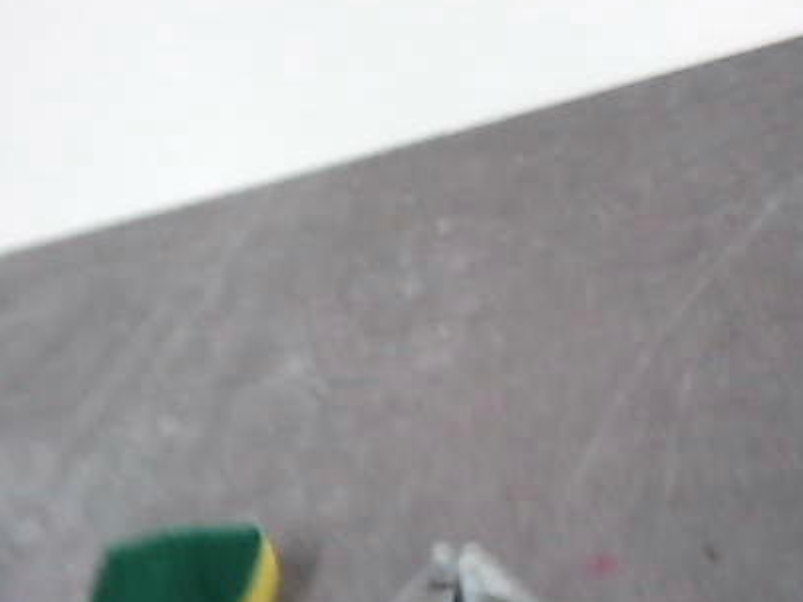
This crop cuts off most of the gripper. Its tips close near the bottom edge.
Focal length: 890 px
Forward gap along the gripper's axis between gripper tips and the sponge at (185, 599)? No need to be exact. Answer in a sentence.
The forward offset of the sponge at (185, 599) from the gripper's fingertips along the gripper's axis is 0.16 meters.
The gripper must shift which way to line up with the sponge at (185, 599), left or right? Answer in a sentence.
For alignment with the sponge at (185, 599), the direction of travel is left.
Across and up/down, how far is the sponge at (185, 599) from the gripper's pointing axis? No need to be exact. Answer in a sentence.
The in-plane displacement from the gripper axis to the sponge at (185, 599) amounts to 0.10 meters left and 0.11 meters down.
